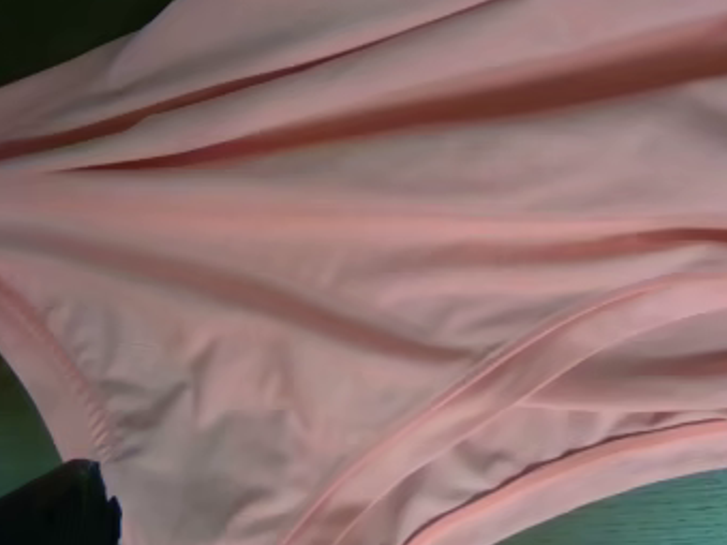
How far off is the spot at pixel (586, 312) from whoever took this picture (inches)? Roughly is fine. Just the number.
11
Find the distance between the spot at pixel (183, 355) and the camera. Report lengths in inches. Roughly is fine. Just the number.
12
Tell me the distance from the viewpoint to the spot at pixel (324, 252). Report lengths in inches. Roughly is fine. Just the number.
12
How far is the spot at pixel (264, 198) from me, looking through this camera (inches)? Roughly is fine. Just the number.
12
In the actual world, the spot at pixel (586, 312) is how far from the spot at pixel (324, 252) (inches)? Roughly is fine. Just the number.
4
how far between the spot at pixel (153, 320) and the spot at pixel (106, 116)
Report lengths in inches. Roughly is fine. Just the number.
4
